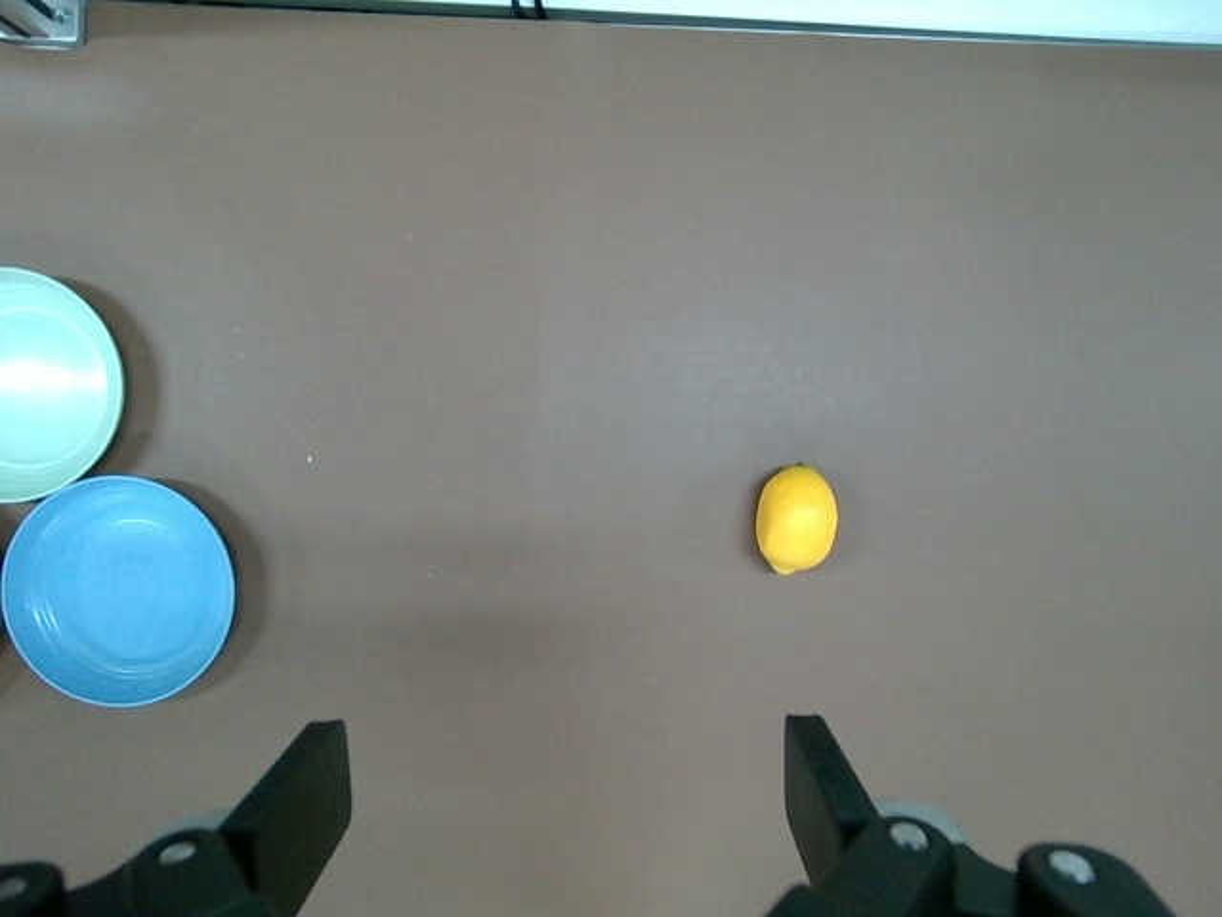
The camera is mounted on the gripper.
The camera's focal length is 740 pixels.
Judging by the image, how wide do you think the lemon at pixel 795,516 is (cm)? Best guess: 6.3 centimeters.
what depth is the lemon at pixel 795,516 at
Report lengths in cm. Somewhere near 58.9 centimeters.
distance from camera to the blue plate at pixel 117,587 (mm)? Roughly 642 millimeters.
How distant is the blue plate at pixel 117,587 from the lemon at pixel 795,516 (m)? I'd say 0.586 meters.
